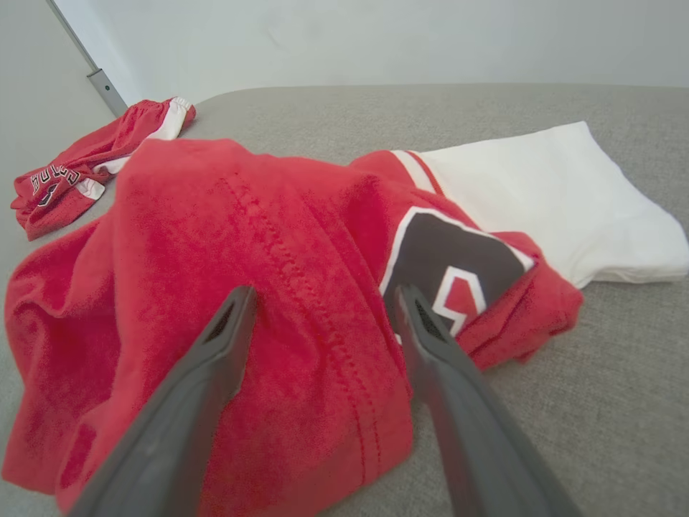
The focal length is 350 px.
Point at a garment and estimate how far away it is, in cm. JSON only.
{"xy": [61, 187], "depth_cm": 32.7}
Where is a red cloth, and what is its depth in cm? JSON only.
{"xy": [227, 217], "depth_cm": 10.8}
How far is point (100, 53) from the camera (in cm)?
87.3
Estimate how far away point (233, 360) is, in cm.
8.5
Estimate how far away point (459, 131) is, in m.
0.24
